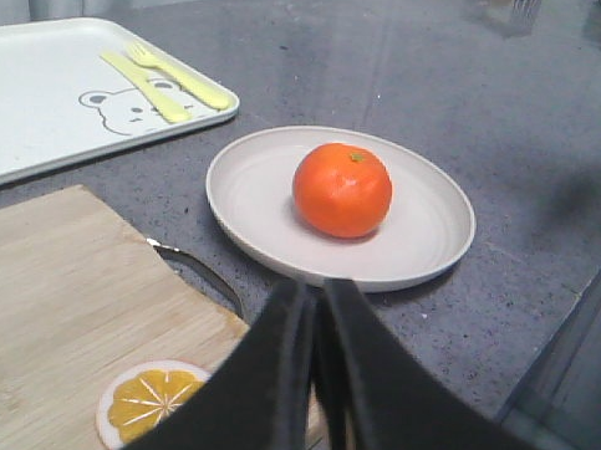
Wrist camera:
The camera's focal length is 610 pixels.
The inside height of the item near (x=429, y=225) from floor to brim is 0.024 metres.
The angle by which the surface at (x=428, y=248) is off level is 16°.
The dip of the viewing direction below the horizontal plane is 35°.
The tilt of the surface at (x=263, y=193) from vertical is 81°.
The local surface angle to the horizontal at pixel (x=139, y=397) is 4°.
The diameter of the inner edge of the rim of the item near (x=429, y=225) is 0.187 metres.
